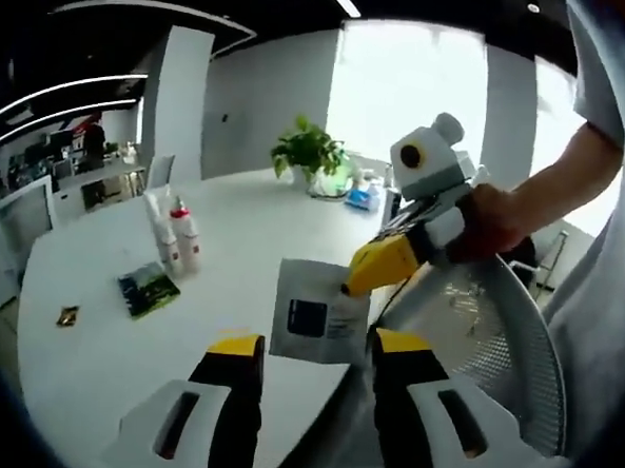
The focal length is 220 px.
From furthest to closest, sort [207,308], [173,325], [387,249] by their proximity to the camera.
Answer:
1. [207,308]
2. [173,325]
3. [387,249]

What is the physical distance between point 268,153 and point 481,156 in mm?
2631

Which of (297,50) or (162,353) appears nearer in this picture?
(162,353)

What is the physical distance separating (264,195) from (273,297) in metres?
0.695

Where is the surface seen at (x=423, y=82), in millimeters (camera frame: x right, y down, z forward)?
(1170, -1625, 1776)

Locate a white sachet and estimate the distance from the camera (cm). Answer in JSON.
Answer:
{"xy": [319, 311], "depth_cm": 12.8}

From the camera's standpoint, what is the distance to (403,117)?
2.038m

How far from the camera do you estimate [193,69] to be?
6.588ft

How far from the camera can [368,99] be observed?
7.071ft

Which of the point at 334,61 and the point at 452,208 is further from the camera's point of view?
the point at 334,61

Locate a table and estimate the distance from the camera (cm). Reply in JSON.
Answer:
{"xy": [254, 216], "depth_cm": 76.5}

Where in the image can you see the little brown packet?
(67, 316)

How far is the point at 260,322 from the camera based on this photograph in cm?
34.3

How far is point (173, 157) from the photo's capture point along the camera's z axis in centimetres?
161.3

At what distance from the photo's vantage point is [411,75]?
1.807m

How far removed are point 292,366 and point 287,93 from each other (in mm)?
3003

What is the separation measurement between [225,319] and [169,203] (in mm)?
255

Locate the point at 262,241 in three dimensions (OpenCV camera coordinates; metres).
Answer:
(-0.134, 0.021, 0.595)

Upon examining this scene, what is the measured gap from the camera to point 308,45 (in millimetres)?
2129

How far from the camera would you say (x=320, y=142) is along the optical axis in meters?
1.082

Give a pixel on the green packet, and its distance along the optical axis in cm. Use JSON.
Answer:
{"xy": [148, 290], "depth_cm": 35.1}
